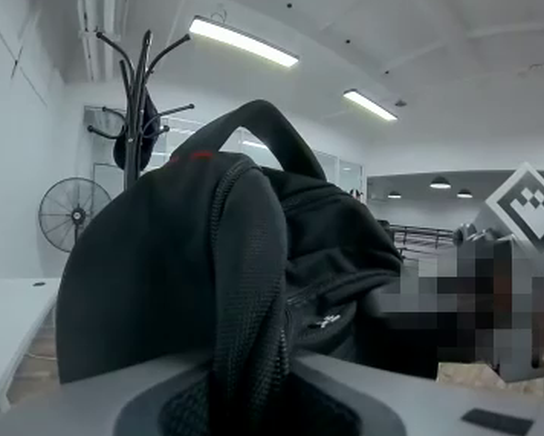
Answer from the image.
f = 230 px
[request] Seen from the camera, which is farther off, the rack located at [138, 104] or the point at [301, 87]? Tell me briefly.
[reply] The point at [301, 87] lies farther out.
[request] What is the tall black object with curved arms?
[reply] It is a coat rack.
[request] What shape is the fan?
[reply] Round
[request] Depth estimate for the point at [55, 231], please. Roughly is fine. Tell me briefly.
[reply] I'd say 1.8 m.
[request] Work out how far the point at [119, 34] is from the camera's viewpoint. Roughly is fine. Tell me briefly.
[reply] Its depth is about 1.5 m.
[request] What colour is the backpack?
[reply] The backpack is black.
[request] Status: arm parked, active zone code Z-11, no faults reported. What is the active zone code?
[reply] Z-11
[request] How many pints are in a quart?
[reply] Two pints
